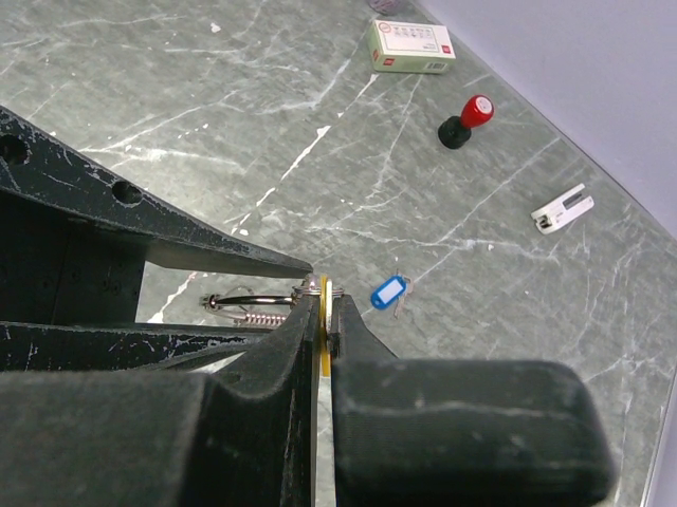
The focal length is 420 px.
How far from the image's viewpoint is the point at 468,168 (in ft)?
1.865

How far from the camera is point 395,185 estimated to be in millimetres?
520

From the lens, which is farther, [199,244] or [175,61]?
[175,61]

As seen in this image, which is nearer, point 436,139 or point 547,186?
point 436,139

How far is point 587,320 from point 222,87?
1.838ft

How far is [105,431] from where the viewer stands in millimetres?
34

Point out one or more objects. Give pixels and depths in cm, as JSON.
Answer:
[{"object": "blue-headed key", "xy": [388, 293], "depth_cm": 47.1}, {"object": "counter", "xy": [212, 106], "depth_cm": 46.6}]

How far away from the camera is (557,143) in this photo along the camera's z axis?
2.122ft

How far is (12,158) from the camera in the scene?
11.1 cm

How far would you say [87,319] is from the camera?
14.8 centimetres

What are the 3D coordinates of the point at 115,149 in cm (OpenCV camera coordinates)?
(-23.3, -10.2, 41.7)

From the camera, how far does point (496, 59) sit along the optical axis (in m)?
0.645

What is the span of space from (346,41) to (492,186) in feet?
0.918

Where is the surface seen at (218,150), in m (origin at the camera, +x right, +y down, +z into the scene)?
(-0.140, -0.110, 0.454)

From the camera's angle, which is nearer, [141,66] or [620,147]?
[141,66]

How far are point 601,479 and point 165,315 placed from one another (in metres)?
0.405

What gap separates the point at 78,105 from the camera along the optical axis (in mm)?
417

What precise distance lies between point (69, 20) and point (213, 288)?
1.073 feet
